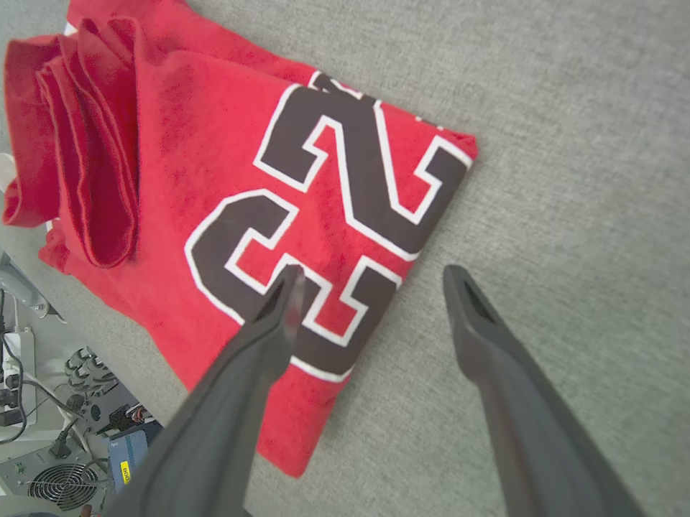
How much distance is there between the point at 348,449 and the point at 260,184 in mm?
118

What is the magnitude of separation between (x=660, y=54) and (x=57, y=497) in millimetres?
1018

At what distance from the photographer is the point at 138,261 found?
0.157m

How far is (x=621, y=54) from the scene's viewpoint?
0.341ft

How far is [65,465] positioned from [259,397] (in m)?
0.937

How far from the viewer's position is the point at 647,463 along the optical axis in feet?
0.334

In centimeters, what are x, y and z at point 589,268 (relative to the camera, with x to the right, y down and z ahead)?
(7.9, 0.3, 10.8)

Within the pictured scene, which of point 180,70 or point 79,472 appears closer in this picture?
point 180,70

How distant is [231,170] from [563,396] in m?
0.143

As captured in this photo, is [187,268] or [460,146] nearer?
[460,146]

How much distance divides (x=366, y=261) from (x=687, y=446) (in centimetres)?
11.6

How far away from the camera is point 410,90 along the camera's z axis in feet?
0.439

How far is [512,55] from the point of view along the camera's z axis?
0.387ft

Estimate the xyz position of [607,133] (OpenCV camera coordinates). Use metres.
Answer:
(0.085, -0.040, 0.105)

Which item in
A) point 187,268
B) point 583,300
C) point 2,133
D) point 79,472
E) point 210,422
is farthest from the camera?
point 79,472

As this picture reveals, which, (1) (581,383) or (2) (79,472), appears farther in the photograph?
(2) (79,472)

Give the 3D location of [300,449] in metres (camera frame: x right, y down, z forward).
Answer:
(-0.017, 0.074, 0.137)

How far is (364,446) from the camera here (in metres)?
0.149

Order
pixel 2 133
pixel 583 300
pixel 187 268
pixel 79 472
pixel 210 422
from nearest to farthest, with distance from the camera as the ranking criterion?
pixel 210 422 → pixel 583 300 → pixel 187 268 → pixel 2 133 → pixel 79 472

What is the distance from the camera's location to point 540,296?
0.375 ft

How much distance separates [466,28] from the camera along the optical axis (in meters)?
0.125

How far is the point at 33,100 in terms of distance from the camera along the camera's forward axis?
145 millimetres

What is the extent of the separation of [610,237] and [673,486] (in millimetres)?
82
